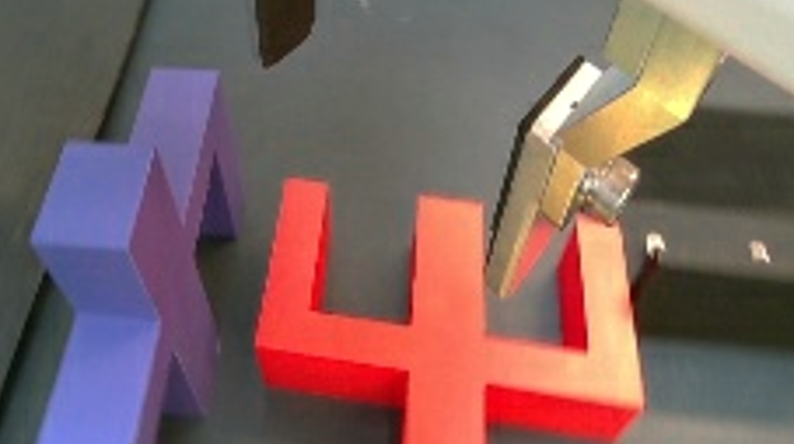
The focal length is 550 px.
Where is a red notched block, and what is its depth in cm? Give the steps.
Location: (449, 375)
Edges: (261, 330), (641, 386)
Size in pixels = √((641 - 261)² + (386 - 330)²) = 384 px
Real size ≈ 15.4 cm
Distance = focal length × real size / size in pixels = 550 × 15.4 / 384 = 22.1 cm
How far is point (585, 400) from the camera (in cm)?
21.5
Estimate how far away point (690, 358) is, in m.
0.25
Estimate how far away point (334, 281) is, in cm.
27.2
